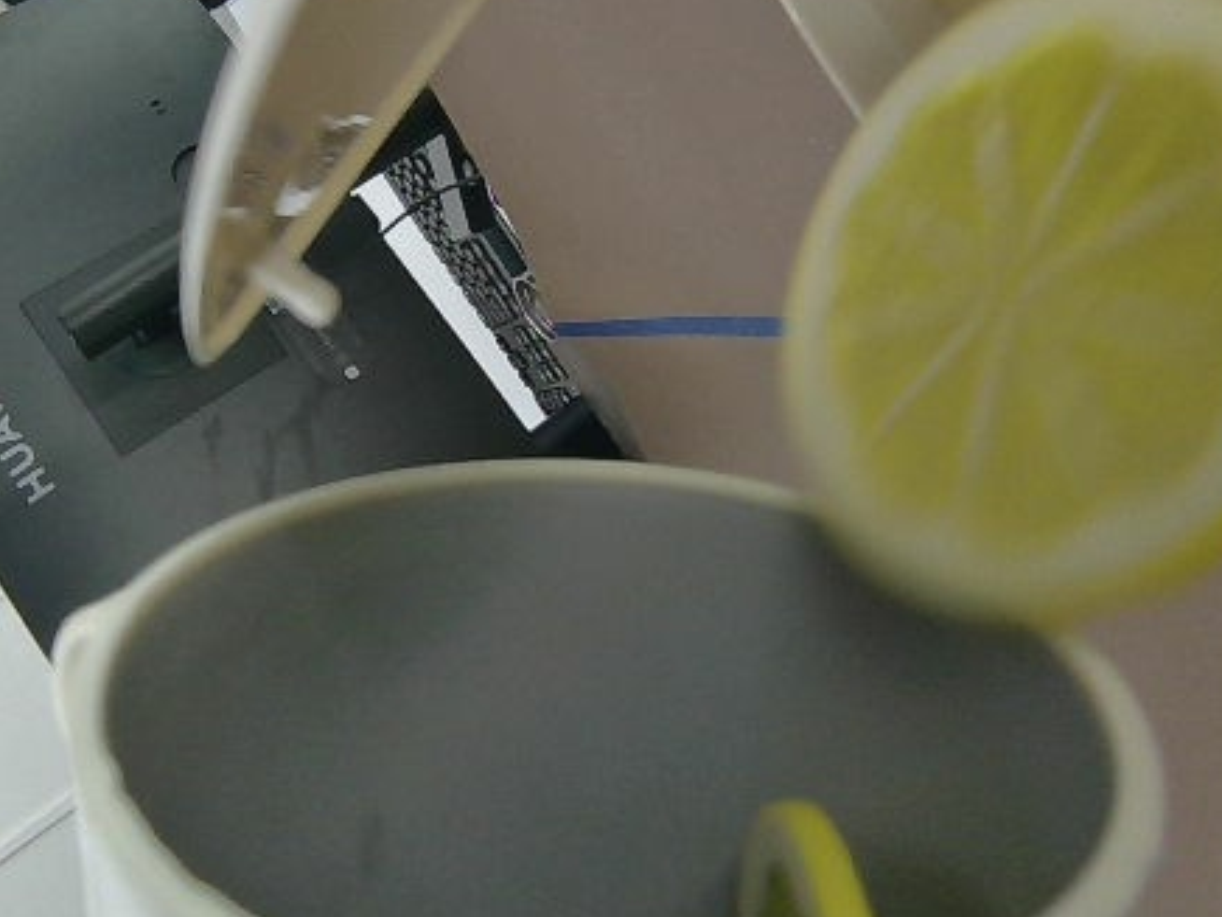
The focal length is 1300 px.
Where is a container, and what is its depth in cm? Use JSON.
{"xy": [475, 727], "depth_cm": 14.6}
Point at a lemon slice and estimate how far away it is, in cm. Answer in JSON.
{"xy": [1077, 293], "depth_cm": 13.1}
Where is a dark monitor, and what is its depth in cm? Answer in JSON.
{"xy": [54, 363], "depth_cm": 80.4}
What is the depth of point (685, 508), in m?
0.146
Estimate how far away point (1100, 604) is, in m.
0.129
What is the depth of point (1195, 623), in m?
0.419
